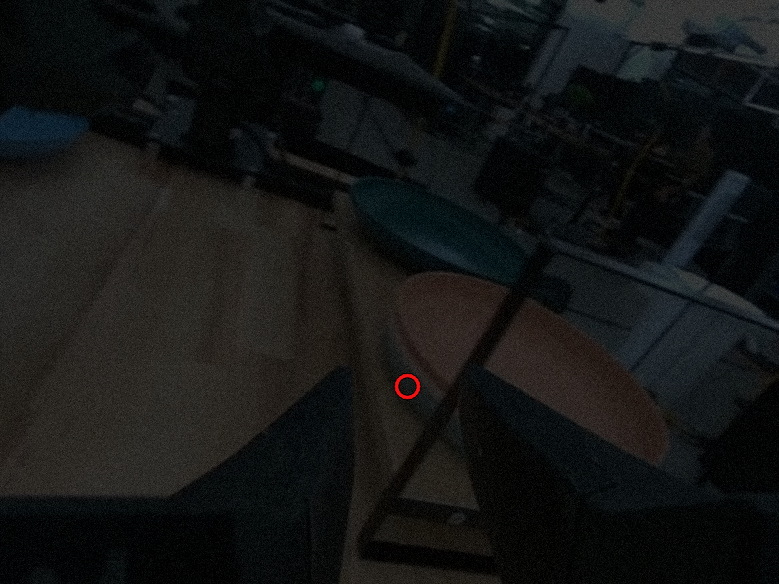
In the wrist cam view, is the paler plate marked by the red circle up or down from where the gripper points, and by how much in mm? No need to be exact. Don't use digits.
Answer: Down by ninety-four millimetres
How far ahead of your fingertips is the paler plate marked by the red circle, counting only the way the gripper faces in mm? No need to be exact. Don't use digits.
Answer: One hundred sixty millimetres
